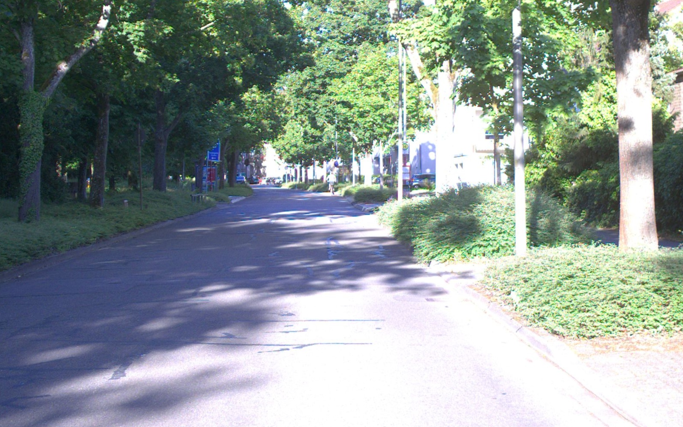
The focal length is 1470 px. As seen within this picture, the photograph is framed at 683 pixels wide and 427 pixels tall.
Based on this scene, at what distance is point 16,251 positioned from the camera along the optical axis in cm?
2418

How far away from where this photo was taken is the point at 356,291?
771 inches

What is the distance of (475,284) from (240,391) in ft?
30.8

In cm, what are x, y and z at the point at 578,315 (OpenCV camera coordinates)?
(221, 95, 1377)

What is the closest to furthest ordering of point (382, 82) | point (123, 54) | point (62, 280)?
point (62, 280) → point (123, 54) → point (382, 82)

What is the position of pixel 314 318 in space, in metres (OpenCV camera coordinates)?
(-0.29, 1.15, 16.09)

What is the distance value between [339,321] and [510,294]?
2.77m

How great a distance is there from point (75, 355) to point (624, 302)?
16.3 ft

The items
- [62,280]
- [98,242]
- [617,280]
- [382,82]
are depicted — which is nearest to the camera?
[617,280]

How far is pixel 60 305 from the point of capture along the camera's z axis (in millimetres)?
18158

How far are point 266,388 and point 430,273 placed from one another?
12.5 metres

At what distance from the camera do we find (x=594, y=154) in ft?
138

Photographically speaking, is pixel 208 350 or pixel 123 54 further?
pixel 123 54

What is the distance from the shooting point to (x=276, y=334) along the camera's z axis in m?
14.6

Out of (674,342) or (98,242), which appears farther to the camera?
(98,242)

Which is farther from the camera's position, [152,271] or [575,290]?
[152,271]

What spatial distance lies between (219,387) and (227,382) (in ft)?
0.73

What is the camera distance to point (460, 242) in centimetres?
2518

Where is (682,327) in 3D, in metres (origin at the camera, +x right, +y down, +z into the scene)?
(2.99, 0.99, 12.91)

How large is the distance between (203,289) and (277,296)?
1233 mm

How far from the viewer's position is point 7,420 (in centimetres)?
959

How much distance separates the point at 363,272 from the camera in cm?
2325

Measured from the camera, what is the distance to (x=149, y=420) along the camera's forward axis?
9547 mm
